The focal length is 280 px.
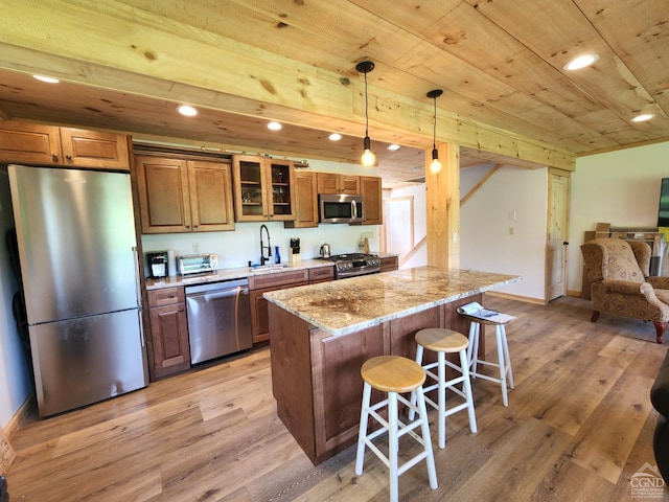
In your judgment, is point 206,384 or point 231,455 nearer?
point 231,455

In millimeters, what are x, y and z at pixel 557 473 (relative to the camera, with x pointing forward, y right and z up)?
(1533, 1210, -1204)

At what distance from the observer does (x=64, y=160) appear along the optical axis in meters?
2.12

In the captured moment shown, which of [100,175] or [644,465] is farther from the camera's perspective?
[100,175]

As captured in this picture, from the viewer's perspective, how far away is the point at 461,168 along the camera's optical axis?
17.9ft

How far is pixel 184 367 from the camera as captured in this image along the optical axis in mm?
2756

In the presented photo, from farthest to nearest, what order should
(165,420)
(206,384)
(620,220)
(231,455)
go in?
(620,220)
(206,384)
(165,420)
(231,455)

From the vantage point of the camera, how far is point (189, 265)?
3047 millimetres

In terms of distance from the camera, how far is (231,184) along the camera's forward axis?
327cm

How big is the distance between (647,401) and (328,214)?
11.3 ft

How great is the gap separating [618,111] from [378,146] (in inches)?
99.0

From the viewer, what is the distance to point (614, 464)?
5.16 feet

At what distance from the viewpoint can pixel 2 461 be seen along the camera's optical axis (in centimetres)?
166

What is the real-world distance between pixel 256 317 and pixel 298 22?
2.61 meters

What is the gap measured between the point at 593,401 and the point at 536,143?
3.35 meters

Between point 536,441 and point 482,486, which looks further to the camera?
point 536,441

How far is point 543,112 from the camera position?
294 cm

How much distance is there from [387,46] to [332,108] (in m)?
0.51

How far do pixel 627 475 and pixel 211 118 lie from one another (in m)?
3.76

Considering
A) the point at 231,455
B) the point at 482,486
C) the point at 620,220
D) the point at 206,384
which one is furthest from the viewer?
the point at 620,220

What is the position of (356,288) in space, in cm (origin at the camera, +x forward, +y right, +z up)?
(203, 16, -27)

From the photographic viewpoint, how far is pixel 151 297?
2547 millimetres

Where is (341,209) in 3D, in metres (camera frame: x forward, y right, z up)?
(4.08, 0.10, 0.60)
